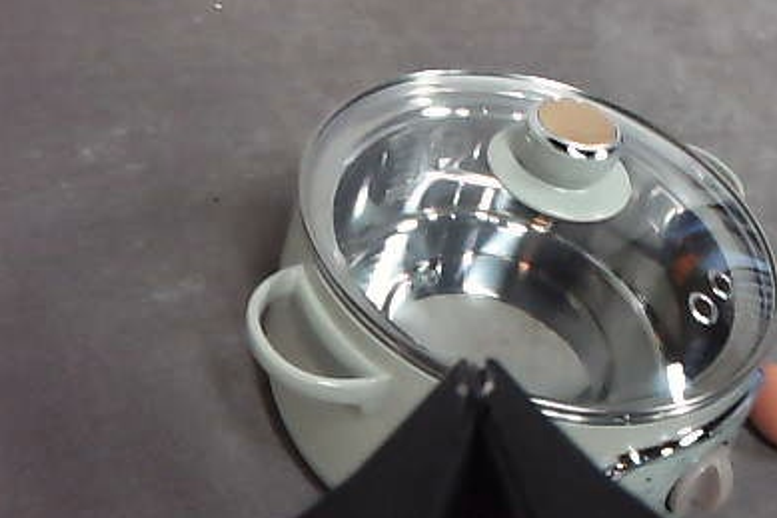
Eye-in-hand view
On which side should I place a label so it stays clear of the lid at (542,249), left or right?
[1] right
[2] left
2
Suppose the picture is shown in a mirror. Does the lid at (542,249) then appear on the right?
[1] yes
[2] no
2
